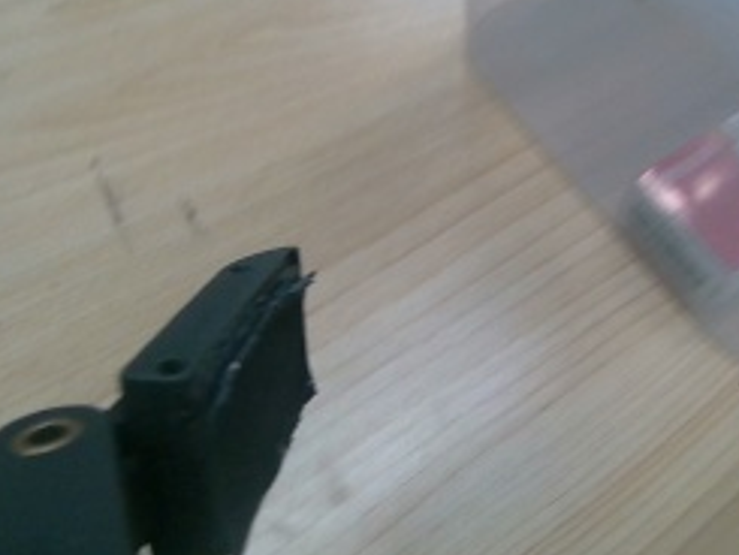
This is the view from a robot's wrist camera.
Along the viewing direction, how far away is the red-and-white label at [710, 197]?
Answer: About 17.7 cm.
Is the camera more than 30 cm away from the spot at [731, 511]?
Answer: No.
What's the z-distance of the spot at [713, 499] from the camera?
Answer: About 16.2 cm.
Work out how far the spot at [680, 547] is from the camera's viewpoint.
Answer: About 15.8 cm.
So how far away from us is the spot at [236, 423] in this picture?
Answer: About 7.5 cm.
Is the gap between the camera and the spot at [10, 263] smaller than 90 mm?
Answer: No.
